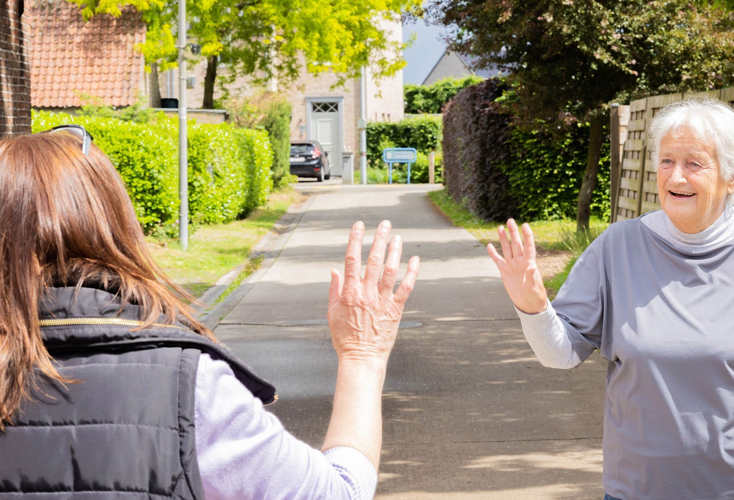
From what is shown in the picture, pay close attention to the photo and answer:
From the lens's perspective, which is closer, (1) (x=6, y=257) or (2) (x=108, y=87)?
(1) (x=6, y=257)

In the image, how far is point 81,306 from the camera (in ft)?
5.38

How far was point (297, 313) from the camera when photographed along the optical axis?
11.8 metres

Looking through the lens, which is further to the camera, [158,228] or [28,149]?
[158,228]

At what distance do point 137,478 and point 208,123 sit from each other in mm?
24356

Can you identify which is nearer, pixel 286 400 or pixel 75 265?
pixel 75 265

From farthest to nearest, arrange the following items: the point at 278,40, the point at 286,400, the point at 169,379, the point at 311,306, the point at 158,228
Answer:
1. the point at 278,40
2. the point at 158,228
3. the point at 311,306
4. the point at 286,400
5. the point at 169,379

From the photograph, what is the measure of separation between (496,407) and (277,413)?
1544mm

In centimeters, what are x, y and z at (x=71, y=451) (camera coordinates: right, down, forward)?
(-43, 29, 155)

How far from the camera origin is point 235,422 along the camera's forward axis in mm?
1616

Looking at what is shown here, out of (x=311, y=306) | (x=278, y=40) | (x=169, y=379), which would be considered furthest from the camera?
(x=278, y=40)

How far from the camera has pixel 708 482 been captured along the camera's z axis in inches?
110

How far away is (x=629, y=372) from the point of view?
292 cm

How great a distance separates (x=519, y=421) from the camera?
7258 millimetres

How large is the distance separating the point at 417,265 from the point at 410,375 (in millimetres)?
6976

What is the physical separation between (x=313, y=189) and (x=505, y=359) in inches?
1078

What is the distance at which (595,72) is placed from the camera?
53.3 ft

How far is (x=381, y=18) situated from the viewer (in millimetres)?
32771

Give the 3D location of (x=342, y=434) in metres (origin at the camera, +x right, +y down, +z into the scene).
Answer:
(-0.04, 0.31, 1.82)

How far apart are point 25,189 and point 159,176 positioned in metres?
16.8

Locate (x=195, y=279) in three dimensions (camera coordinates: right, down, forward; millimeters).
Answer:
(-2280, 393, 14137)

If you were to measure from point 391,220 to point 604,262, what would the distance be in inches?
847

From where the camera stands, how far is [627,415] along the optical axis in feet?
9.61
